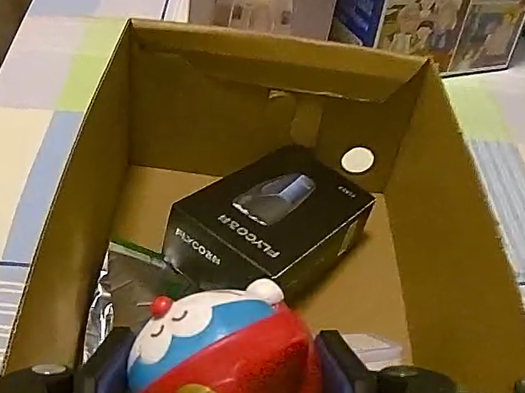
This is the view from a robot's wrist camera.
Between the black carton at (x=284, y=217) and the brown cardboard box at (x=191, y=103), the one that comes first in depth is the black carton.
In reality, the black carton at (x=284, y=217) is 9.0 cm wide.
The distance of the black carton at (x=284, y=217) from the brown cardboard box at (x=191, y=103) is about 11.7 cm.
